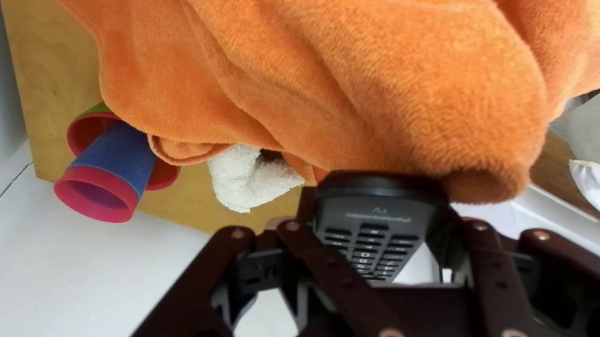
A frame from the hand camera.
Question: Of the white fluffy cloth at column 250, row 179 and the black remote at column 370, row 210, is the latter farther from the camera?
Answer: No

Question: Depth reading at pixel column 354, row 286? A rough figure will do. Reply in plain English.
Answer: Looks like 3 inches.

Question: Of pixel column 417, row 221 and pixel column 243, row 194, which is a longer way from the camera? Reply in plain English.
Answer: Pixel column 243, row 194, it's more distant.

